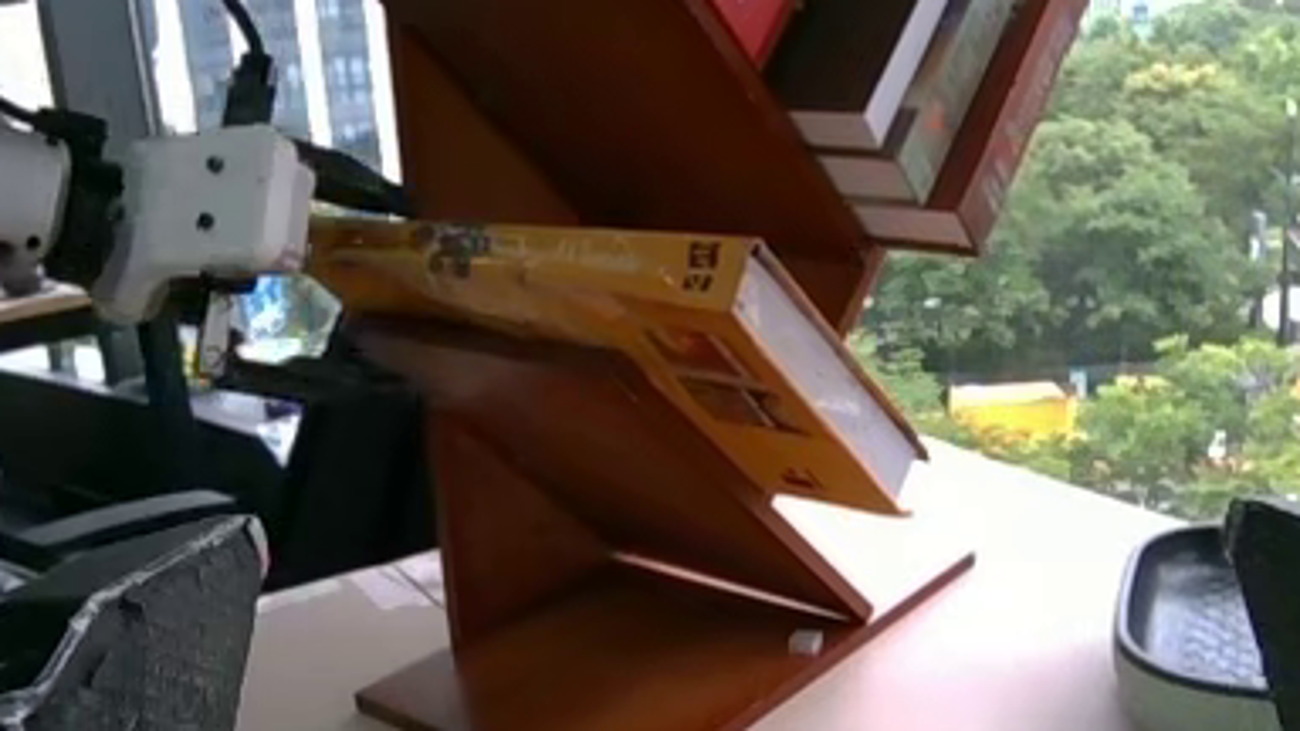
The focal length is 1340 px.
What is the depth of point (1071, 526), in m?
0.722
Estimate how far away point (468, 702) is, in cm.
56.6
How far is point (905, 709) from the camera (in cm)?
54.7
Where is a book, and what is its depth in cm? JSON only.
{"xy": [597, 289], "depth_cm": 41.9}
